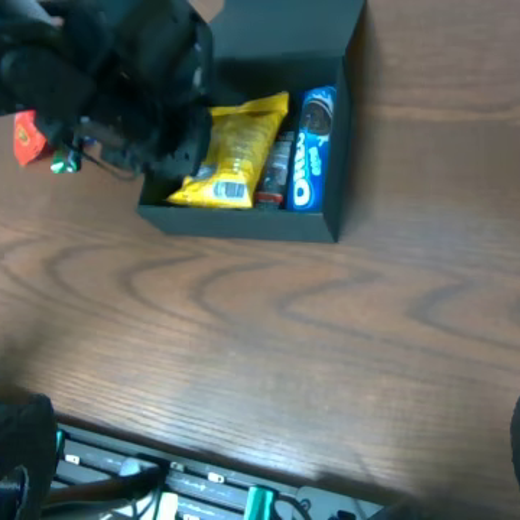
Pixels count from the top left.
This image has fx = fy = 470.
Scanning the photo from left to right, which object comes up first: the red packet at pixel column 26, row 150 or the blue packet at pixel column 315, row 124? the red packet
If the goal is to get the red packet at pixel column 26, row 150 nearer the photo's vertical midline, should I tap its left or right side? left
